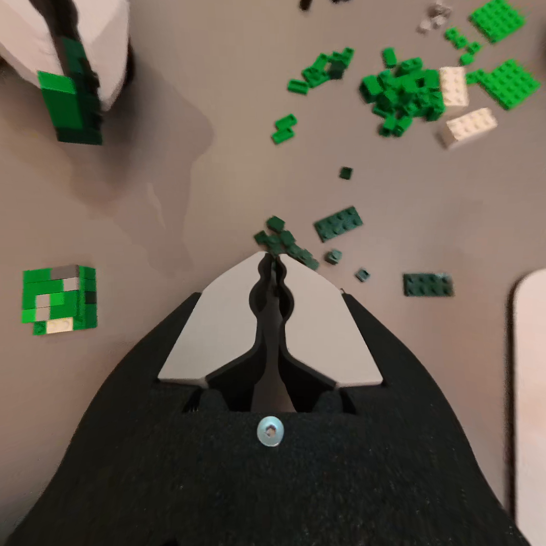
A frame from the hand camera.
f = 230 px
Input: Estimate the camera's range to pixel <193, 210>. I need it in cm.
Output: ~16.6 centimeters
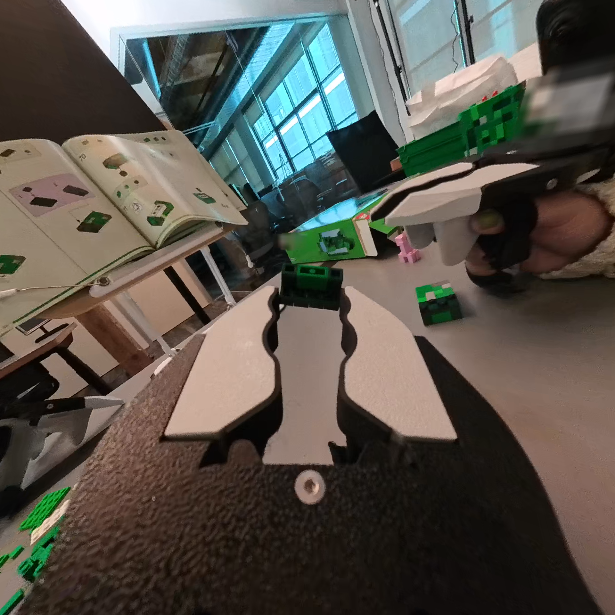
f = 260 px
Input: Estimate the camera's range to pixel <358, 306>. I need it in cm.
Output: ~11.0 centimeters
